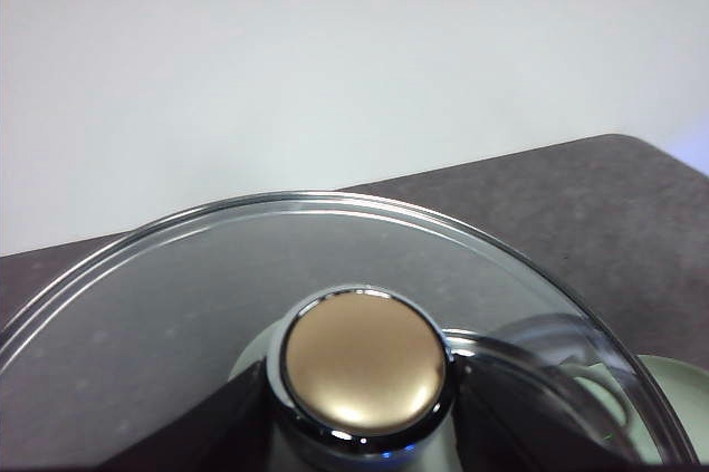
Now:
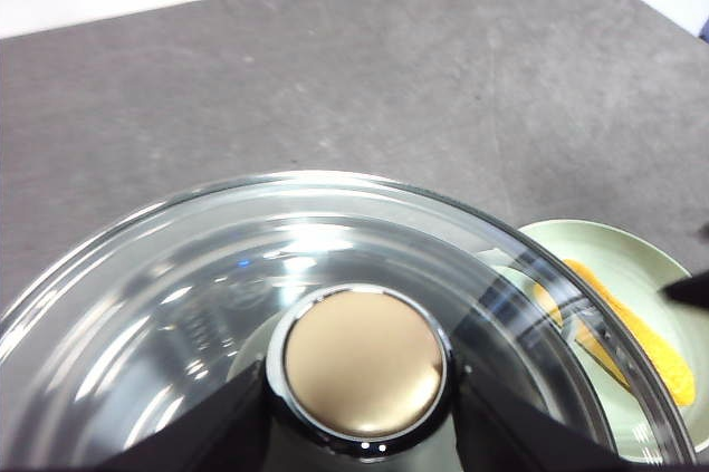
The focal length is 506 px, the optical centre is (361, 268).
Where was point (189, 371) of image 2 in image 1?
hidden
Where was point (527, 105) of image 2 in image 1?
[609, 264]
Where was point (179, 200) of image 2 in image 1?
hidden
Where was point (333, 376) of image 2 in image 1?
moved
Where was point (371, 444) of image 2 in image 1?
moved
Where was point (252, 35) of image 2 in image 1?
hidden
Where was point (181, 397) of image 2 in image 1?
hidden
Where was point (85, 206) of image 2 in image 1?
hidden
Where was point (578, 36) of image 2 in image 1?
[655, 209]
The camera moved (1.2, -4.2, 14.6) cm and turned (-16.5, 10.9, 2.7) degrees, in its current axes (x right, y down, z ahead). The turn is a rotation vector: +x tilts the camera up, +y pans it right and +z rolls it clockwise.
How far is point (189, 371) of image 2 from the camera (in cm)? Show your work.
Same point in image 1: hidden, so can't triangulate
Depth ~ 18.9 cm
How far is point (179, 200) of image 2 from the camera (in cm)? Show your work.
Same point in image 1: hidden, so can't triangulate
Depth ~ 19.8 cm
